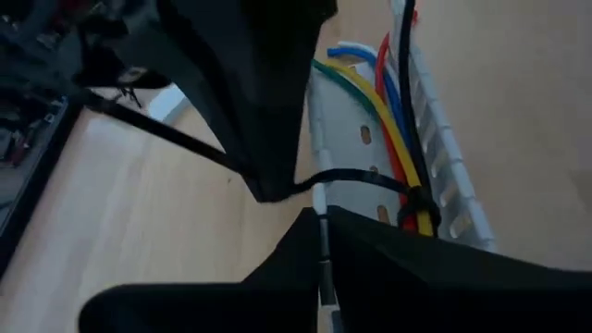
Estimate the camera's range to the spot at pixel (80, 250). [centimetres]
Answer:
28.4cm
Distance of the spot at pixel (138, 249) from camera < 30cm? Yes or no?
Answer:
yes
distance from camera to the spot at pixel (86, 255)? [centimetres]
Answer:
27.3cm
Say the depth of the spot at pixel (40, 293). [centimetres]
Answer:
28.3cm
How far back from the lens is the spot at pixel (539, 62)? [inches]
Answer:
6.0in
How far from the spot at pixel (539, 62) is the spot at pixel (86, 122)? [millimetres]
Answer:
514mm
